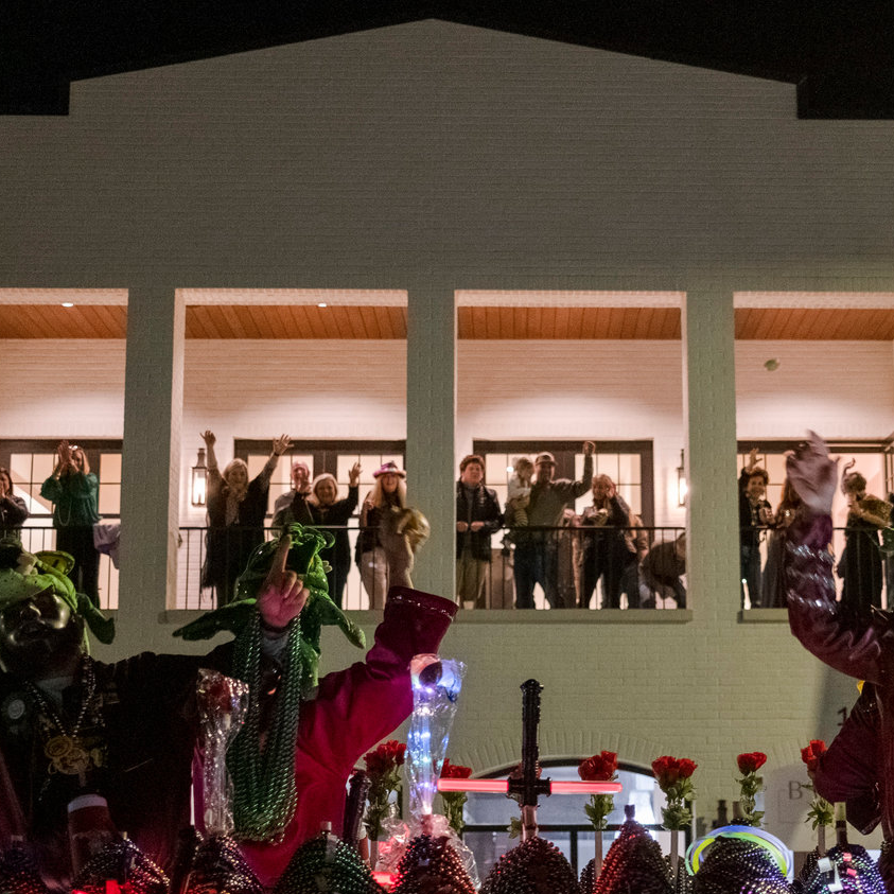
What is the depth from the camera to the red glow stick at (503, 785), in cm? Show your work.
Opposite edges: (437, 784), (623, 789)
Real size across the line of sight ≈ 40.6 cm
Size in pixels = √((623 − 437)² + (789 − 784)²) = 186 px
Focal length ≈ 1650 px
Distance from the camera = focal length × real size / size in pixels = 1650 × 40.6 / 186 = 360.2 cm
